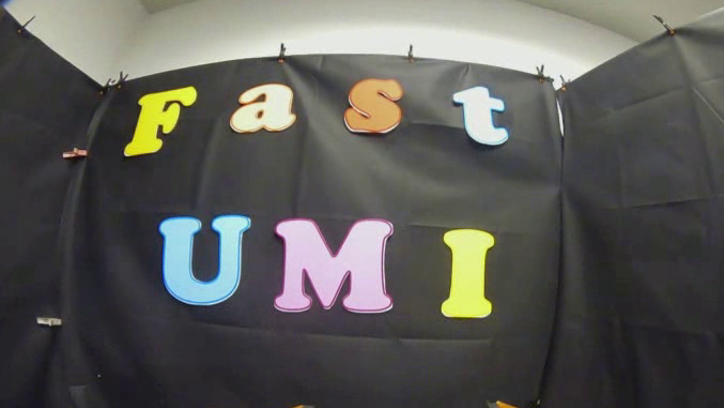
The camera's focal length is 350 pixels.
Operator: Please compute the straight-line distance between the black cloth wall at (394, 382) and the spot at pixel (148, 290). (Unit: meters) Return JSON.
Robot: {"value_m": 0.913}
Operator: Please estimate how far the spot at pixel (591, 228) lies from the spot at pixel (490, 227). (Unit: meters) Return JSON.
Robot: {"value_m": 0.350}
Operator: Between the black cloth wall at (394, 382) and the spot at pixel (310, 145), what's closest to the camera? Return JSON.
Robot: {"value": "black cloth wall at (394, 382)"}
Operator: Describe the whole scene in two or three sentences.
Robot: Large, colourful cut-out letters are arranged in two rows on a black cloth backdrop, spelling "Fast UMI". The cloth is held up by small clips along its top edge and also covers the left and right sides. A pale wall and ceiling show above it.
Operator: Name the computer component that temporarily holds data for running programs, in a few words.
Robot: Random-access memory (RAM).
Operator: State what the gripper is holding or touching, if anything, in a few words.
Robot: Nothing that can be seen.
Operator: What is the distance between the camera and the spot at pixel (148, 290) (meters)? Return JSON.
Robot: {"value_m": 0.997}
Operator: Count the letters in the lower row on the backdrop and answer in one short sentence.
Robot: There are three letters in the lower row.
